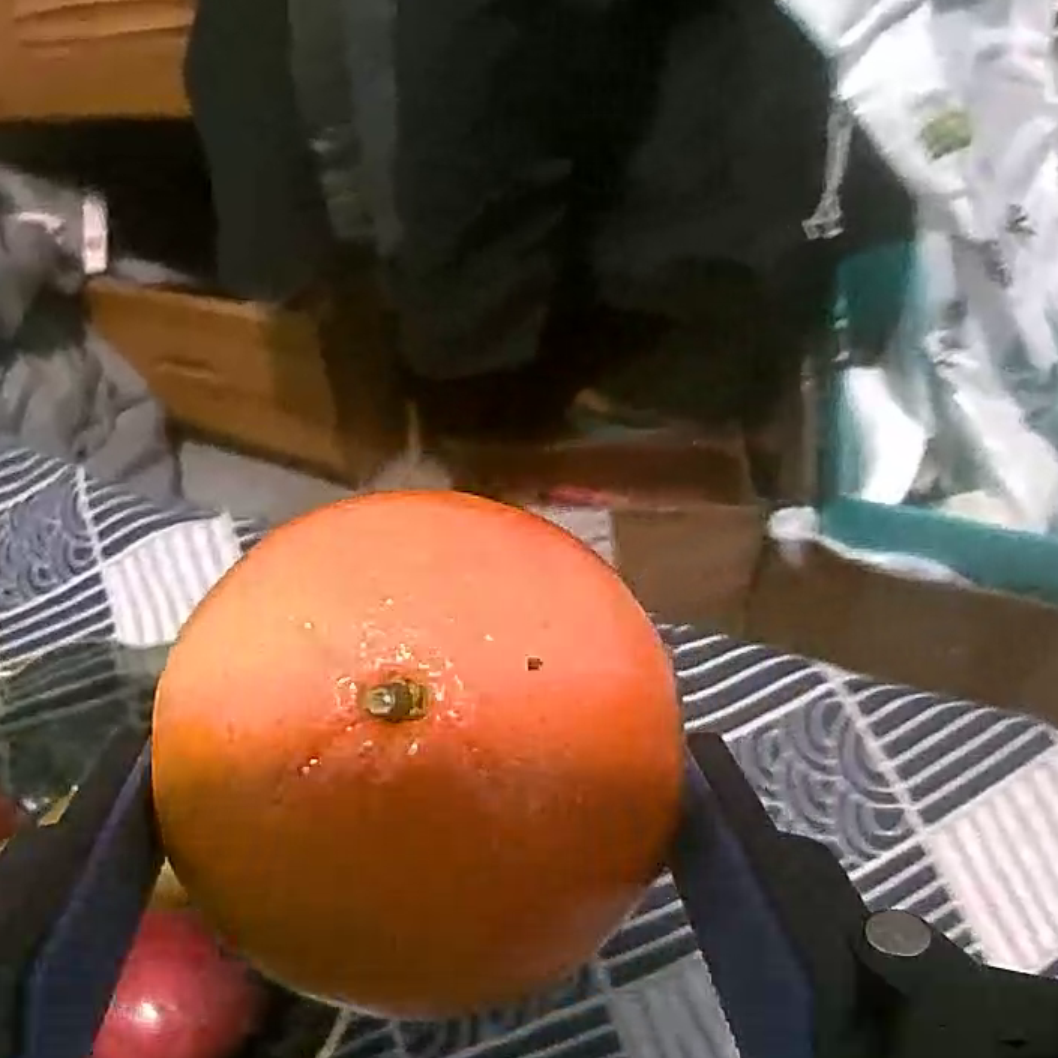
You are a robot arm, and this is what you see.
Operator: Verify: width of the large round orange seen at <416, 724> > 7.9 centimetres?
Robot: No.
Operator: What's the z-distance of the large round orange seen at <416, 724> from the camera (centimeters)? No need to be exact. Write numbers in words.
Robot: Nine centimetres.
